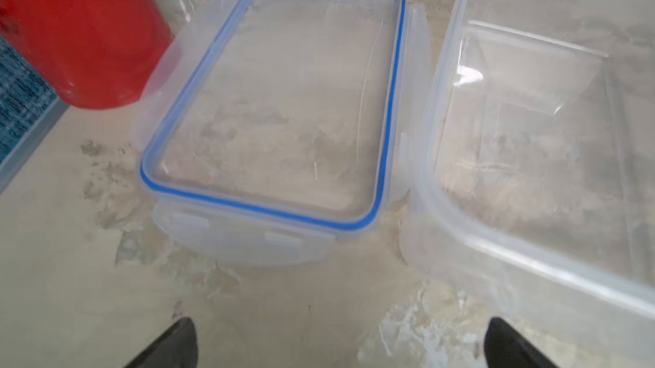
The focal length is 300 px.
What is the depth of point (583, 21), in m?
0.264
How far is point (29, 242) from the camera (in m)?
0.164
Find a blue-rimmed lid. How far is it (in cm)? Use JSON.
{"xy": [272, 140], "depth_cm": 20.0}
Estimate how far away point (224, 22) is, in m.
0.262
